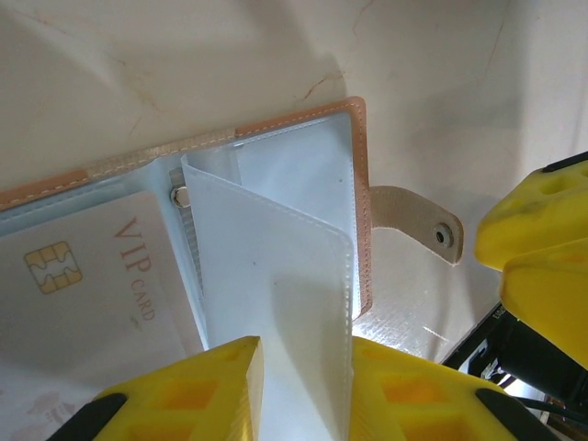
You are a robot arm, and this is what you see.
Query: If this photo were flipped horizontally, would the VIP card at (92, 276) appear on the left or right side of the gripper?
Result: Right.
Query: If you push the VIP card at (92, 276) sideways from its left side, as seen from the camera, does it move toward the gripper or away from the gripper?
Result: Toward the gripper.
